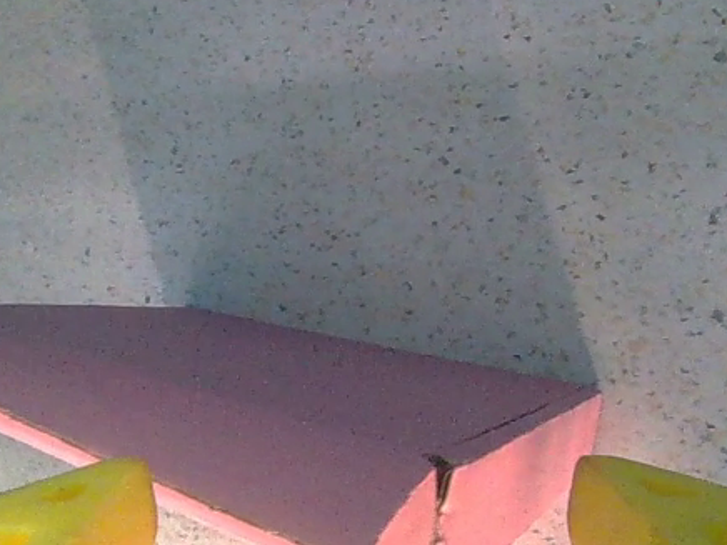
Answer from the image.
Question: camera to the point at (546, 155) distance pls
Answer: 0.239 m

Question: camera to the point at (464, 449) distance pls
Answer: 0.132 m

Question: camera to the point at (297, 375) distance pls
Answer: 0.187 m

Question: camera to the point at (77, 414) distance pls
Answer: 0.149 m

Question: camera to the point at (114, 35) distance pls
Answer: 0.371 m

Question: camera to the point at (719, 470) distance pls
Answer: 0.206 m

